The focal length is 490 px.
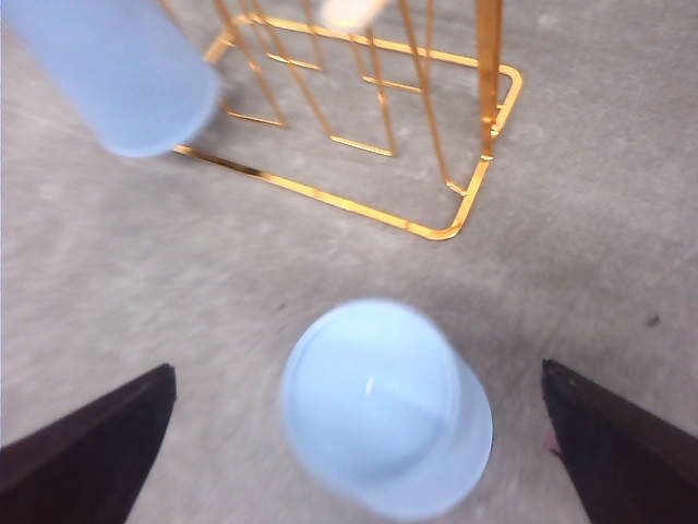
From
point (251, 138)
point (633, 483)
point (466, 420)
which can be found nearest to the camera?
point (633, 483)

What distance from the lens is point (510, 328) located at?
25.8 cm

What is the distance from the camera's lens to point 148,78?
26.6 cm

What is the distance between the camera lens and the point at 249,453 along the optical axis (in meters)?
0.260

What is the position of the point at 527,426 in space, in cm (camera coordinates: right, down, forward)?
(8.1, 8.0, 23.8)

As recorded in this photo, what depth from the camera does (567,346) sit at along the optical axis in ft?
0.816

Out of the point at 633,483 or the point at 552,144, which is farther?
the point at 552,144

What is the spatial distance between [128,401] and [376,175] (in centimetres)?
23.5

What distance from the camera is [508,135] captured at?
30.4cm

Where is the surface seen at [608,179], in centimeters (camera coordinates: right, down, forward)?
(14.1, -4.6, 28.0)

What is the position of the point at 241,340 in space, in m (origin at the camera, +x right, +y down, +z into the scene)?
(-0.068, 0.046, 0.286)

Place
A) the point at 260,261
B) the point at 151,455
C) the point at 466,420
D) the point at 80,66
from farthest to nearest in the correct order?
the point at 260,261 > the point at 80,66 > the point at 466,420 > the point at 151,455

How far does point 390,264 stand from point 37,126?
0.315 meters

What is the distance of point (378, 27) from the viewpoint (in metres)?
0.362

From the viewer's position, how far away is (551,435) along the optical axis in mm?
108

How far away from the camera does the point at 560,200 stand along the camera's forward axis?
0.281 m

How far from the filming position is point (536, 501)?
226 mm

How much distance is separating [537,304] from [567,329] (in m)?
0.019

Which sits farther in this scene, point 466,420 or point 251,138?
point 251,138

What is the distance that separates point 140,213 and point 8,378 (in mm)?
130

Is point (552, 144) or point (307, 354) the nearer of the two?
point (307, 354)

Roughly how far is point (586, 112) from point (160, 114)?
25.1cm
